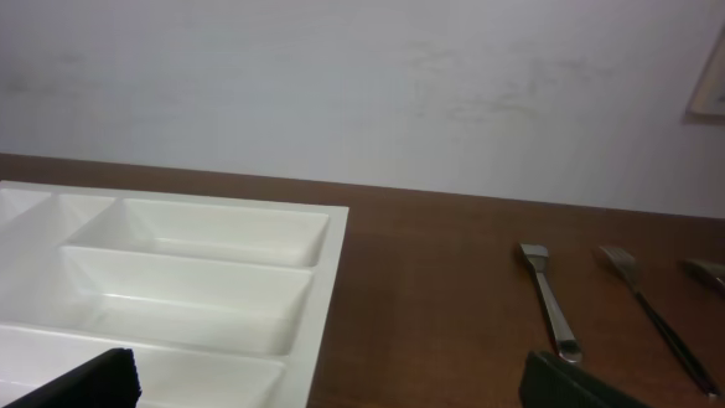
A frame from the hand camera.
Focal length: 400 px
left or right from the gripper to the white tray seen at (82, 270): Left
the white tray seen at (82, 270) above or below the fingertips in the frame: Above
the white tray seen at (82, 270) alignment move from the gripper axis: 23 cm left and 13 cm down
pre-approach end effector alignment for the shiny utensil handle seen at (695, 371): 29 cm right and 17 cm down
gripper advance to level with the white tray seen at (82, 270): 25 cm
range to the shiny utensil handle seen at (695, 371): 32 cm
